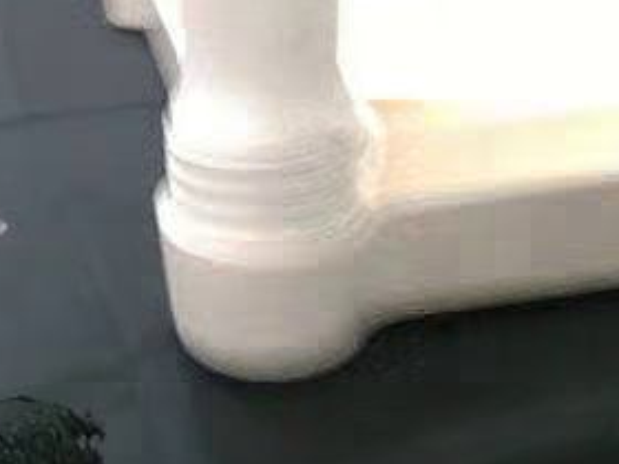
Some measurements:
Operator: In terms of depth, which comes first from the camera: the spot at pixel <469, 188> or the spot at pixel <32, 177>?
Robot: The spot at pixel <469, 188>
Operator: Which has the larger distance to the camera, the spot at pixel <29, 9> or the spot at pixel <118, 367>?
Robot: The spot at pixel <29, 9>
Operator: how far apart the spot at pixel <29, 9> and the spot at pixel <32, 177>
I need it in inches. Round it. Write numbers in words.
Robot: Eight inches
